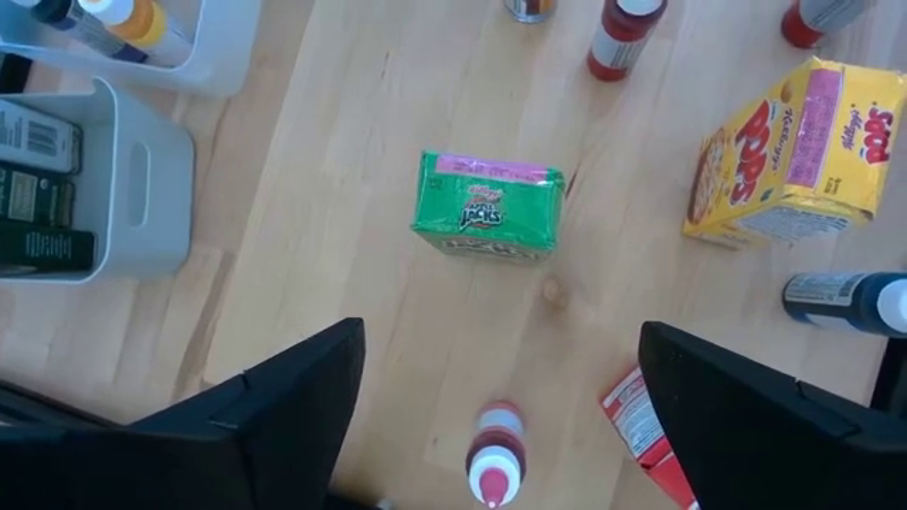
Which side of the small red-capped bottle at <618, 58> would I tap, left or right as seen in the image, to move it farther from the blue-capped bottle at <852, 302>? right
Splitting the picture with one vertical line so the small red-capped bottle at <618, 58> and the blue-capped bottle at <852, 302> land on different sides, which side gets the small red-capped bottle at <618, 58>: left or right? left
